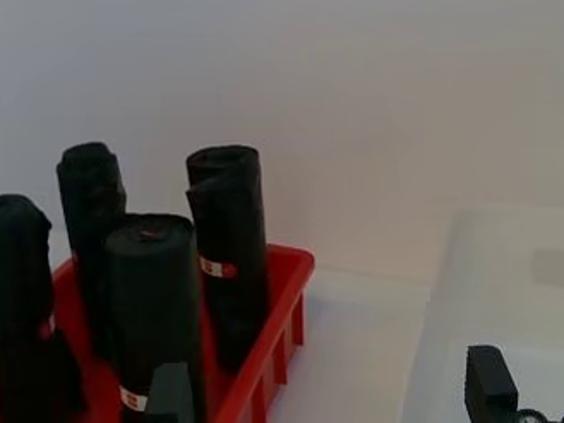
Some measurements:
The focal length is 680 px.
1. Looking at this photo, would you say pixel [530, 269] is nearer to the camera than pixel [187, 405]?
No.
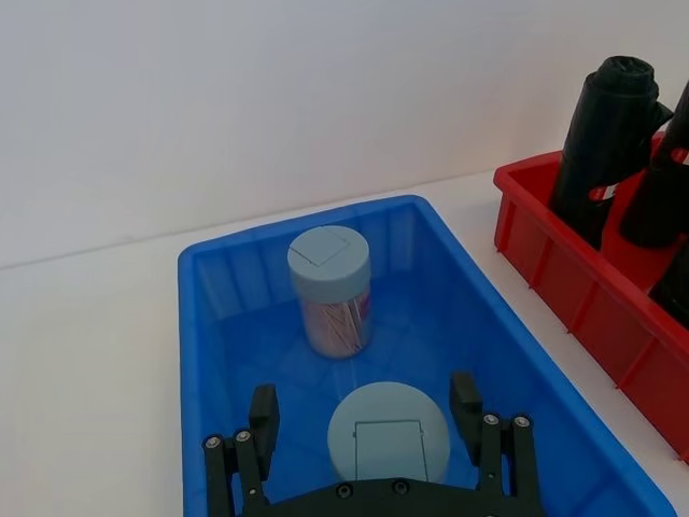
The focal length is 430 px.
2. Looking at this photo, would you say pixel [99, 150] is nearer to the camera than pixel [374, 123]?
Yes.
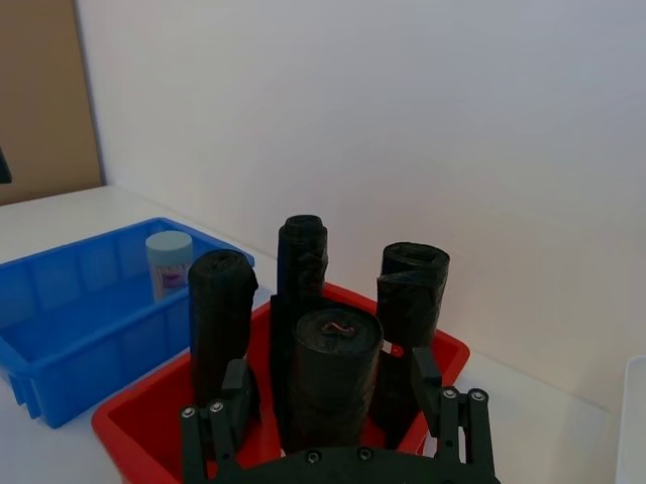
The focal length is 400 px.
3. Looking at this photo, would you say pixel [215, 89] is nearer to the camera than pixel [518, 90]?
No.
